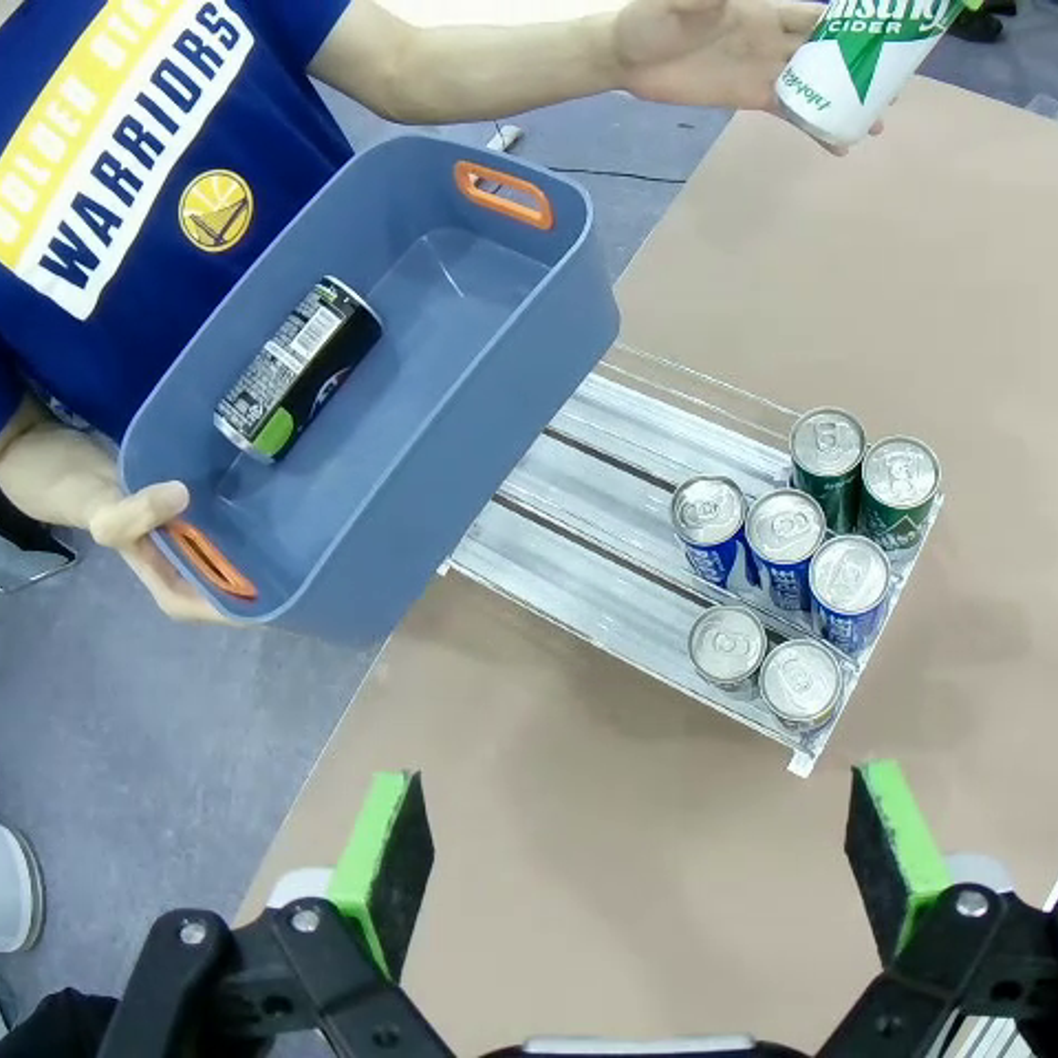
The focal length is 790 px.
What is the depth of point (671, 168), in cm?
202.9
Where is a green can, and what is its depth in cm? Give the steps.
Position in the image: (825, 439)
Endpoints: (794, 465), (857, 473)
Span in pixels = sqrt((857 - 794)^2 + (473 - 465)^2) = 64 px
Physical span ≈ 4.2 cm
Depth = focal length * physical span / span in pixels = 790 * 4.2 / 64 = 51.8 cm
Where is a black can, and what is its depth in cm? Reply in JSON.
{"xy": [325, 336], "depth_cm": 48.0}
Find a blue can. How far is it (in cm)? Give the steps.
Position in the image: (849, 574)
Endpoints: (814, 596), (889, 596)
Span in pixels = 889 - 814 = 75 px
Physical span ≈ 4.8 cm
Depth = focal length * physical span / span in pixels = 790 * 4.8 / 75 = 50.6 cm
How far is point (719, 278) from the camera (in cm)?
74.5
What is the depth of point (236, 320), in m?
0.464
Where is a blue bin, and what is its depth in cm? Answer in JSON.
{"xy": [488, 287], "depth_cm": 52.7}
